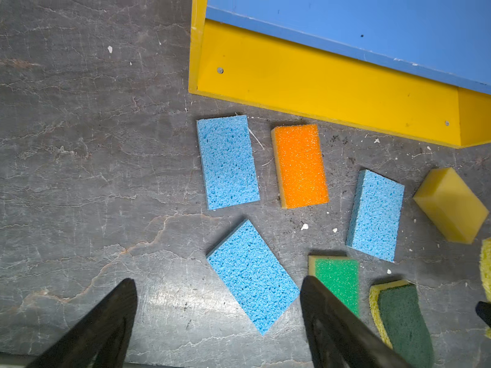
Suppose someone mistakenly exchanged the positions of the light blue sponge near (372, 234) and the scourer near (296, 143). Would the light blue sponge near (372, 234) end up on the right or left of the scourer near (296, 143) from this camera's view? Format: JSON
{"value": "left"}

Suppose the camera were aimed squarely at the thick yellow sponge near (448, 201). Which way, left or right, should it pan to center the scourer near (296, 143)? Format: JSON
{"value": "left"}

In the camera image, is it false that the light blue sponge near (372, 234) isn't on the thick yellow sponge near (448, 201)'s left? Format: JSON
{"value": "yes"}

